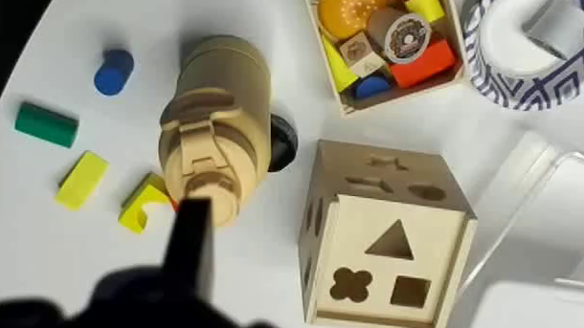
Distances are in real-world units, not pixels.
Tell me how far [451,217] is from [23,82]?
45.5 cm

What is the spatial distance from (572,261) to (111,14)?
60.0cm

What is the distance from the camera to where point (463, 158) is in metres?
0.79

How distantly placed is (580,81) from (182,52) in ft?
1.35

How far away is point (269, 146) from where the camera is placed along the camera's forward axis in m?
0.58

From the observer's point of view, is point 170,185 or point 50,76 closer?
point 170,185

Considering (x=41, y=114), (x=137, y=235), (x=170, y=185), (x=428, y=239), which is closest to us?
(x=170, y=185)

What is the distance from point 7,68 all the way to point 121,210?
820 millimetres

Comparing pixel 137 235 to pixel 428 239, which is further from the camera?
pixel 137 235

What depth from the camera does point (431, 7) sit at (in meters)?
0.68

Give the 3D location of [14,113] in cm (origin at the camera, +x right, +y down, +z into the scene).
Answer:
(-29.5, -5.4, 73.8)

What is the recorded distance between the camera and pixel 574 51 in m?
0.72

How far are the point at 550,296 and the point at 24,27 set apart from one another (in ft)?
3.70

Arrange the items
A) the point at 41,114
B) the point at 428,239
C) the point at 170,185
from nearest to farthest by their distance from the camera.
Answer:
the point at 170,185
the point at 428,239
the point at 41,114

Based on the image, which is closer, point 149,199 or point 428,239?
point 428,239

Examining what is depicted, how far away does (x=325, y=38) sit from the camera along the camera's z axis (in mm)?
706

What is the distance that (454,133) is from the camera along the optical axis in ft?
2.53

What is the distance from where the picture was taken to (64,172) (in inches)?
30.29

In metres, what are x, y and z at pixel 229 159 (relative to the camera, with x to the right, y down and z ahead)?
(-0.048, -0.004, 0.529)

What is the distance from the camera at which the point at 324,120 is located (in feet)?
2.49

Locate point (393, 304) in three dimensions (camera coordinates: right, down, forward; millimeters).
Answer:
(100, 140, 707)

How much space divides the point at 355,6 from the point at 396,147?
0.554 feet

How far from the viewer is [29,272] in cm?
82.5
